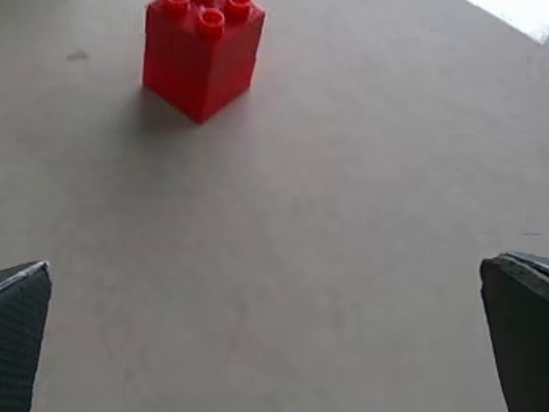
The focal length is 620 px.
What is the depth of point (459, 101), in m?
0.24
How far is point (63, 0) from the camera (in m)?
0.25
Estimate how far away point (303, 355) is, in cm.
17.1
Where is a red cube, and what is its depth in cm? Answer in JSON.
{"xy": [204, 27], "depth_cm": 19.5}
